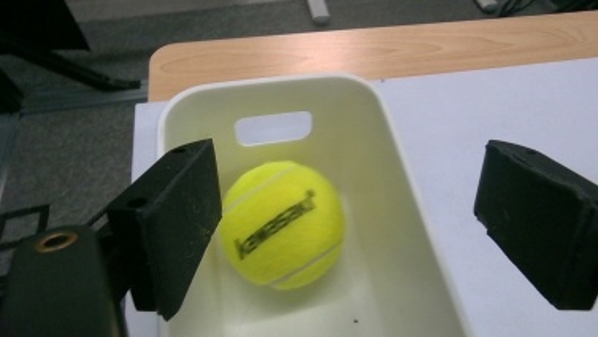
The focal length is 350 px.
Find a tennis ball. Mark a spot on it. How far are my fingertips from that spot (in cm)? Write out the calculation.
Where the fingertips would meet: at (341, 175), depth ~ 10.8 cm
Tennis ball: at (281, 228), depth ~ 16.7 cm
Forward = object depth - fingertip depth = 16.7 - 10.8 = 5.9 cm
Right of the fingertips ~ -2.7 cm
Down from the fingertips ~ 2.3 cm
Distance = sqrt(forward**2 + right**2 + down**2) = sqrt(5.9**2 + (-2.7)**2 + 2.3**2) = 6.9 cm
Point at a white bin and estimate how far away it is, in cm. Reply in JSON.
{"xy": [367, 326], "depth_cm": 19.6}
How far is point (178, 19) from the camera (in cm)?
137.4
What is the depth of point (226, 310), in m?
0.20
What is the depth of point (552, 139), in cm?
28.4
